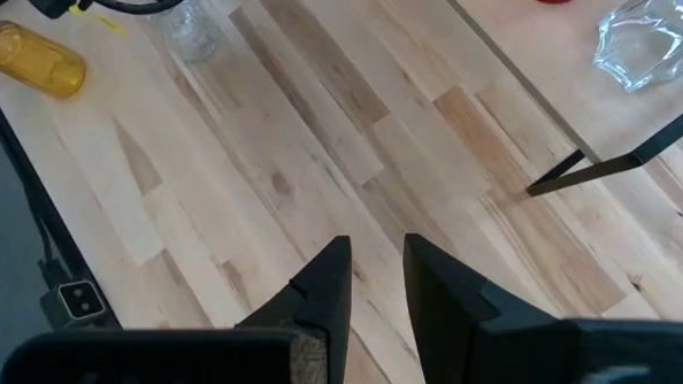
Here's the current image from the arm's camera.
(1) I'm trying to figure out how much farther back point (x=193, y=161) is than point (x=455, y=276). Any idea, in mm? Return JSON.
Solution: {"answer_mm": 377}
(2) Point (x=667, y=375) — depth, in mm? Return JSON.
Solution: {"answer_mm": 36}
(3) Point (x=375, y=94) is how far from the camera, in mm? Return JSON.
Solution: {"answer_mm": 440}
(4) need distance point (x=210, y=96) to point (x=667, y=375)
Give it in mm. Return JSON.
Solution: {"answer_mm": 488}
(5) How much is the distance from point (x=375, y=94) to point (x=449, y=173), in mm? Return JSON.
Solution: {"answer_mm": 125}
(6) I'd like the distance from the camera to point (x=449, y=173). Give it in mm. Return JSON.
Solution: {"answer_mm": 420}
